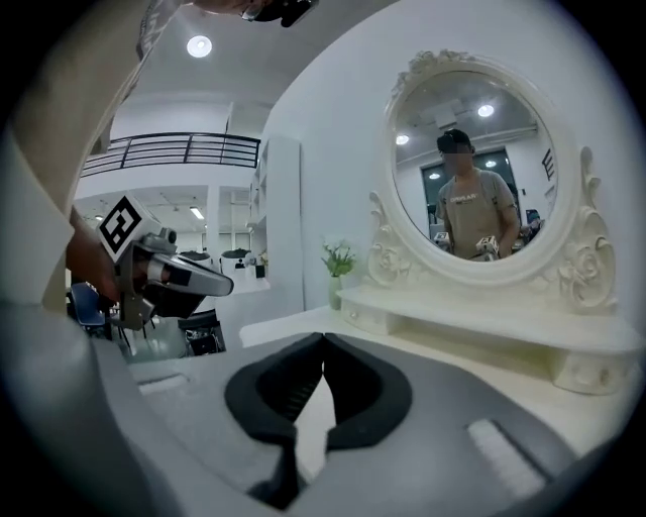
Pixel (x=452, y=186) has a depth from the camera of 0.31 metres.
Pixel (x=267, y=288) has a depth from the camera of 1.02 metres.
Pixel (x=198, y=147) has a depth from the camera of 2.28 metres.
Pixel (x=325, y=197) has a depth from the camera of 0.83 metres.
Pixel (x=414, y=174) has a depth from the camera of 0.40 metres.
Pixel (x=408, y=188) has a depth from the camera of 0.42 metres.
